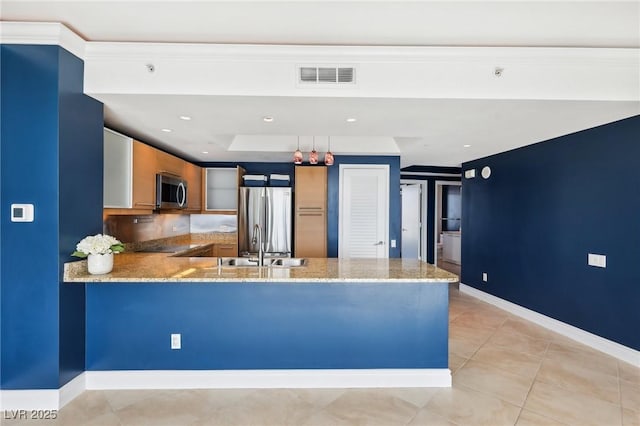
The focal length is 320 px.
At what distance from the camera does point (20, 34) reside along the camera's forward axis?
6.96ft

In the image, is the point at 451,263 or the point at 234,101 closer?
the point at 234,101

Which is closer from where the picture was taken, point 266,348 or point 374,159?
point 266,348

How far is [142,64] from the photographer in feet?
7.59

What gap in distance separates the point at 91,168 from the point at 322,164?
306 centimetres

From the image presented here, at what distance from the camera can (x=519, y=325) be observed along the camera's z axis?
12.9 feet

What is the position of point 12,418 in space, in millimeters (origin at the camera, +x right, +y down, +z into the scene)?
(-2064, 1379, 2137)

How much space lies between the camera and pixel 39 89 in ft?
7.11

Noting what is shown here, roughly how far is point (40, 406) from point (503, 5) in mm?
3945

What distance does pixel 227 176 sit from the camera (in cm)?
528

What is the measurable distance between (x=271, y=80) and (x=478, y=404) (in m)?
2.80

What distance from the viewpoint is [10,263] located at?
2152mm

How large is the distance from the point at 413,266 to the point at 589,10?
6.82 ft

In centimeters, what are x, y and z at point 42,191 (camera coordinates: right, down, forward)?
(-187, -15, 215)

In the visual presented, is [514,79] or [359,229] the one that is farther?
[359,229]

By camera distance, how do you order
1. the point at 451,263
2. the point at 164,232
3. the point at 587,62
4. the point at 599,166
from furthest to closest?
1. the point at 451,263
2. the point at 164,232
3. the point at 599,166
4. the point at 587,62

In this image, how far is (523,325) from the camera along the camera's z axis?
3.94m

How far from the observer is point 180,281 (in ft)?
7.57

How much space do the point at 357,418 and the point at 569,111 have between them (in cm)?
296

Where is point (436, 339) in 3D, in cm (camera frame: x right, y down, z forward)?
(94, 103, 258)

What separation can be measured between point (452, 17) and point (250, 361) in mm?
2816

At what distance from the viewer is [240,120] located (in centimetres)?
300

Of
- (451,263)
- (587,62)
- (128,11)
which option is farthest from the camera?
(451,263)
